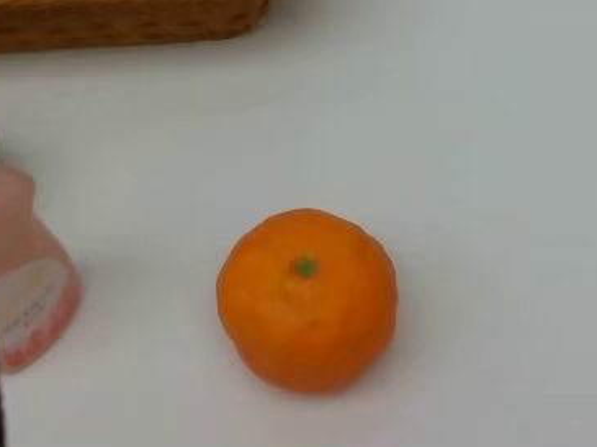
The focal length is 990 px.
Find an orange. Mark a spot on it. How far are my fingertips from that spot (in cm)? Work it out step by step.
Where the fingertips would meet: pixel (345, 353), depth ≈ 12.0 cm
Orange: pixel (308, 284), depth ≈ 37.8 cm
Ahead = object depth - fingertip depth = 37.8 - 12.0 = 25.8 cm
Right of the fingertips ≈ -0.9 cm
Down from the fingertips ≈ 3.8 cm
Straight-line distance = sqrt(ahead^2 + right^2 + down^2) = sqrt(25.8^2 + (-0.9)^2 + 3.8^2) = 26.1 cm
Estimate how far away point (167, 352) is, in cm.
41.7
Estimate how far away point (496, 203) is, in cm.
46.1
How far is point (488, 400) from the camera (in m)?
0.398
